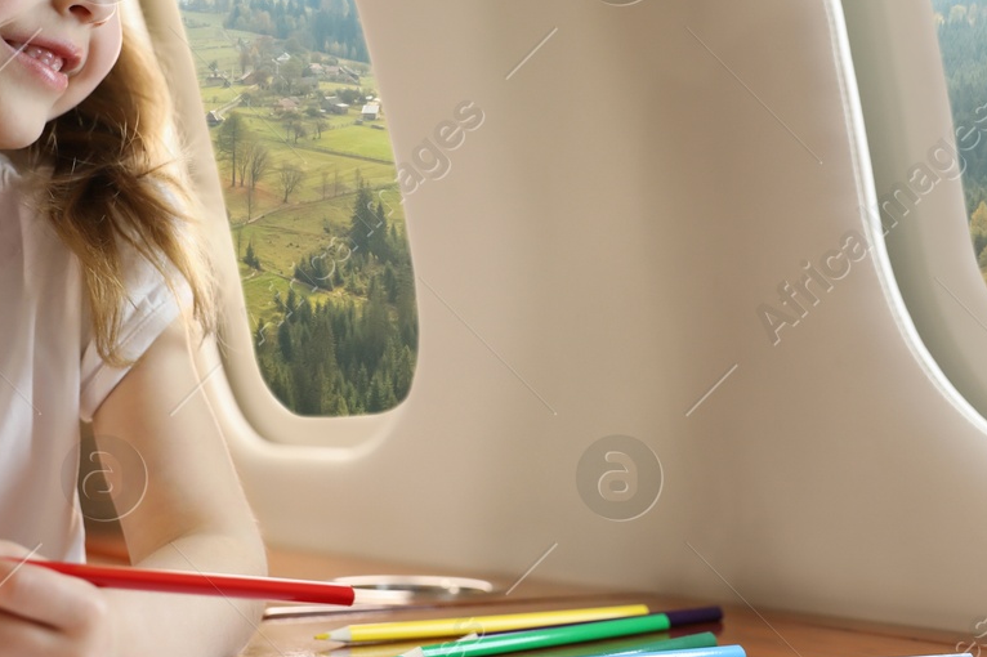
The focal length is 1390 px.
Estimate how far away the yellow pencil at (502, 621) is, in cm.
91.7
